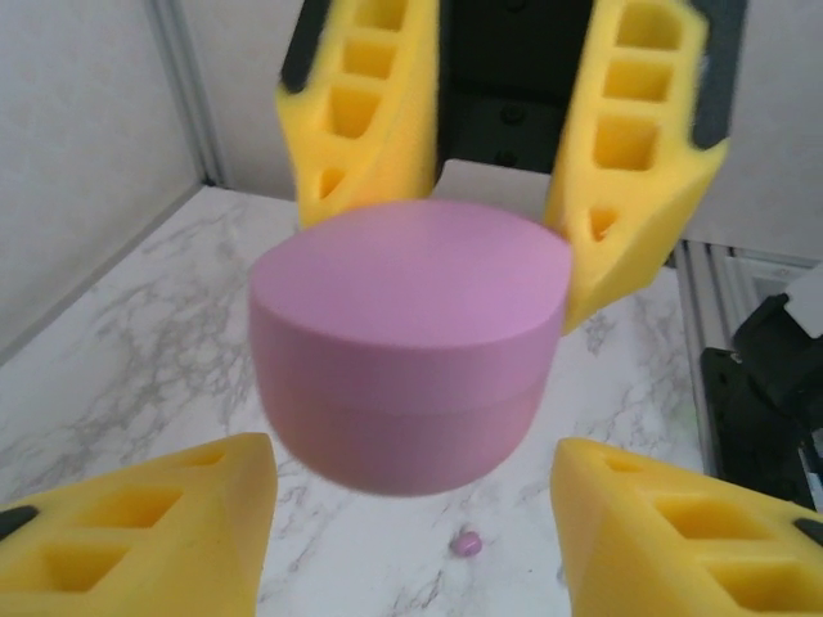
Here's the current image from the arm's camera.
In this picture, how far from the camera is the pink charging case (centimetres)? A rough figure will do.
5 centimeters.
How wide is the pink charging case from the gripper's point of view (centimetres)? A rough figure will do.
4 centimeters.
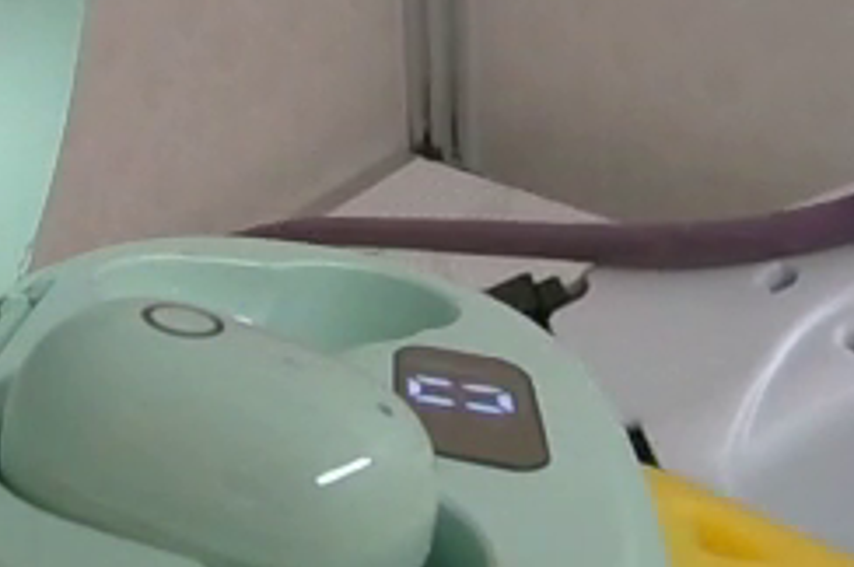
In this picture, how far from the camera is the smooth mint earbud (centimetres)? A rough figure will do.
6 centimeters.
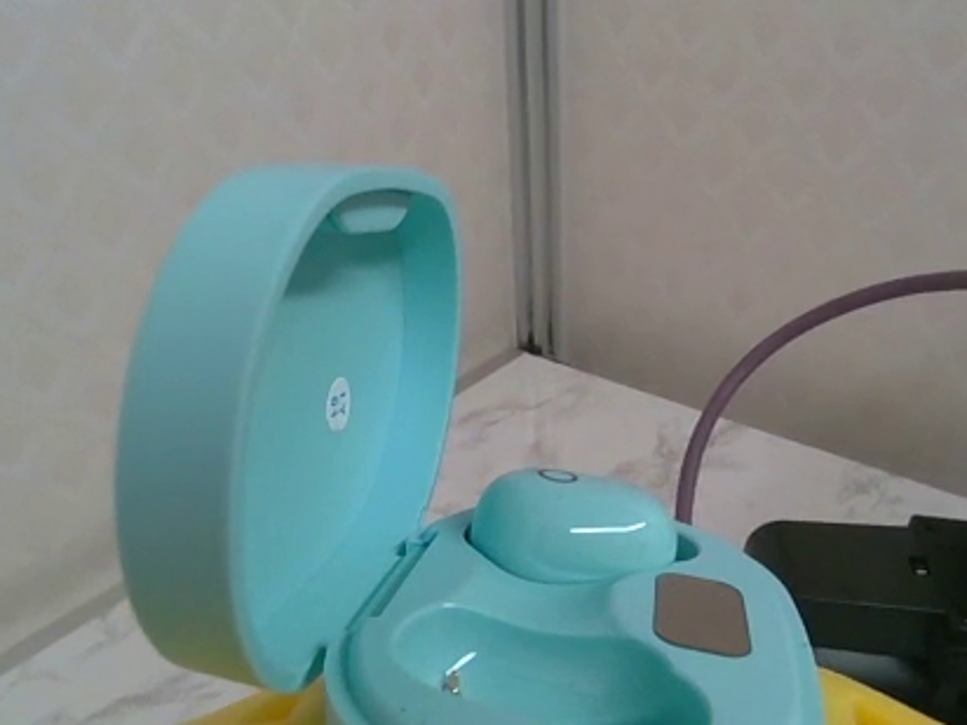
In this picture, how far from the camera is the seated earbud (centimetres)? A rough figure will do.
9 centimeters.
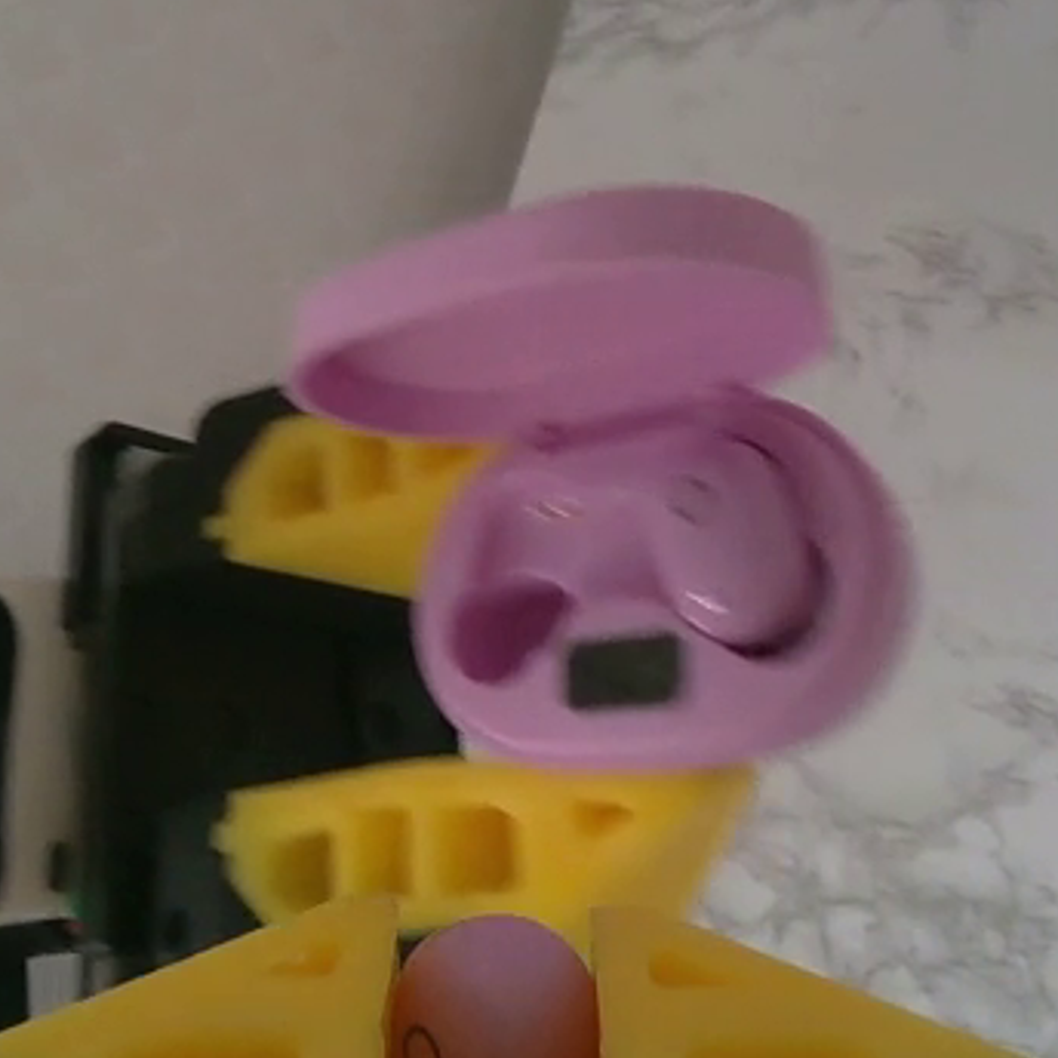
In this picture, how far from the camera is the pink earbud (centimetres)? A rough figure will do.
12 centimeters.
